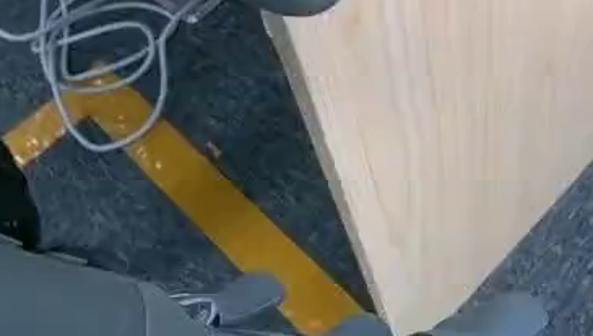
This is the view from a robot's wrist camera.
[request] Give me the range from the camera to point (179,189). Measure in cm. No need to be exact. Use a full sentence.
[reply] Point (179,189) has a depth from the camera of 87 centimeters.
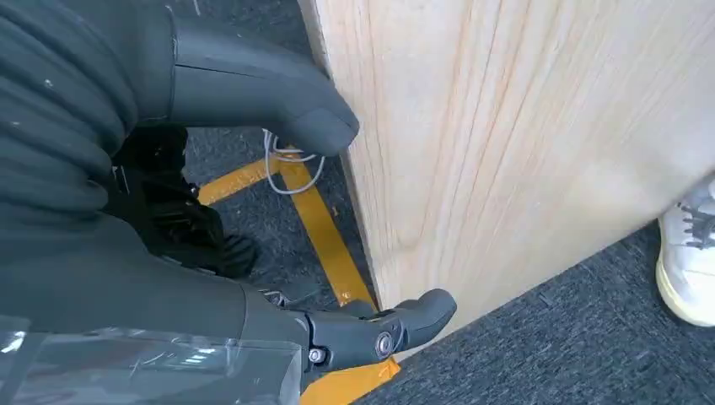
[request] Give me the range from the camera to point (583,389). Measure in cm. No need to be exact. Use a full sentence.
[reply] Point (583,389) has a depth from the camera of 61 centimeters.
